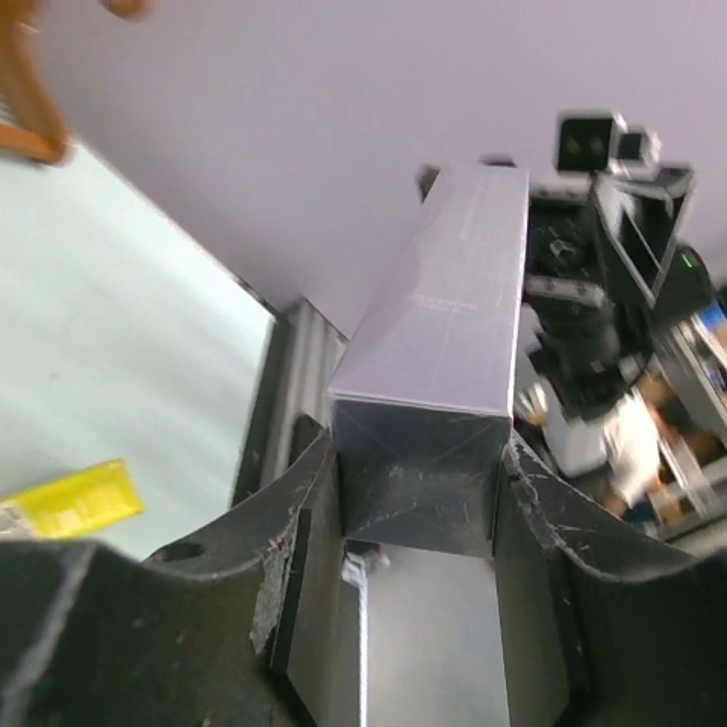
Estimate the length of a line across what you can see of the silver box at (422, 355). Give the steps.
Actual size ≈ 3.6 cm
Opposite edges: (347, 349), (513, 363)
Size in pixels = sqrt((513 - 347)^2 + (363 - 349)^2) = 167 px
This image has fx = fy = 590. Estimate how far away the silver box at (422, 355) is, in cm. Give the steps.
Depth = focal length * actual size / size in pixels = 590 * 3.6 / 167 = 12.7 cm
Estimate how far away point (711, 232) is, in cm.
77.5
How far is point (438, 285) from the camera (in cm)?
15.6
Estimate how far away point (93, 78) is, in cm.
60.4
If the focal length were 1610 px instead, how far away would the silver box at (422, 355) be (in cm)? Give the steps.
Depth = focal length * actual size / size in pixels = 1610 * 3.6 / 167 = 34.7 cm
